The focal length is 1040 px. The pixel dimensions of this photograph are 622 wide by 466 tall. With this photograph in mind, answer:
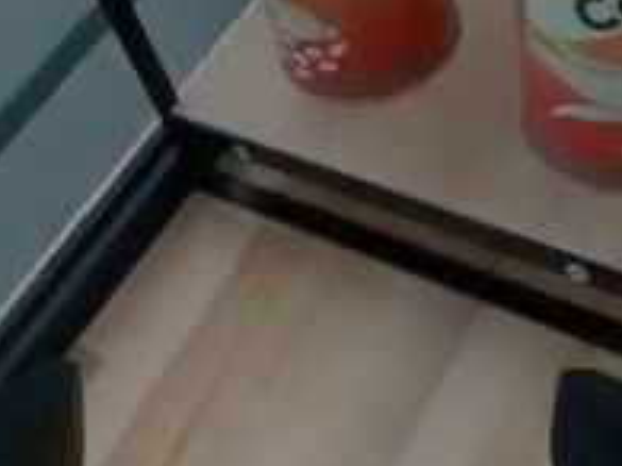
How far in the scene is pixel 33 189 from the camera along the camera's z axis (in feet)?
5.503

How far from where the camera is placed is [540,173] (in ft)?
1.102

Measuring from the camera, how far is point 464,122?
14.03 inches

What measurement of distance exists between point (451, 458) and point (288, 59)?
0.150m

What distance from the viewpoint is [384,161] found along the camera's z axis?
0.355 meters

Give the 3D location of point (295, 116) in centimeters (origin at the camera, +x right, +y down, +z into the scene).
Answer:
(-0.6, -4.2, 37.6)

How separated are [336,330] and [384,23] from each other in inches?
4.26

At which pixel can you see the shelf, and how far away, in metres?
(429, 269), 0.370 metres

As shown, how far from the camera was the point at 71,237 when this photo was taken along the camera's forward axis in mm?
404

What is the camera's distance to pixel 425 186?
0.345 meters

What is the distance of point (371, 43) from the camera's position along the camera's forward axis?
351 millimetres

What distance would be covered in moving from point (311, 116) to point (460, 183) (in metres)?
0.064

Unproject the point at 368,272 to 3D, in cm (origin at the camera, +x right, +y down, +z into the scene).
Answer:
(2.0, 1.5, 38.2)

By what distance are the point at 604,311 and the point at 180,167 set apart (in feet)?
0.576

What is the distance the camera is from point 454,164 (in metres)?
0.347
